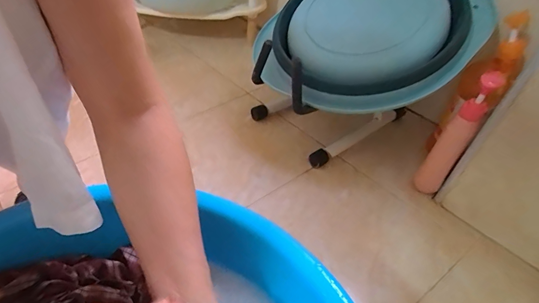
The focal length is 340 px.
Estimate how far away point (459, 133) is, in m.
0.574
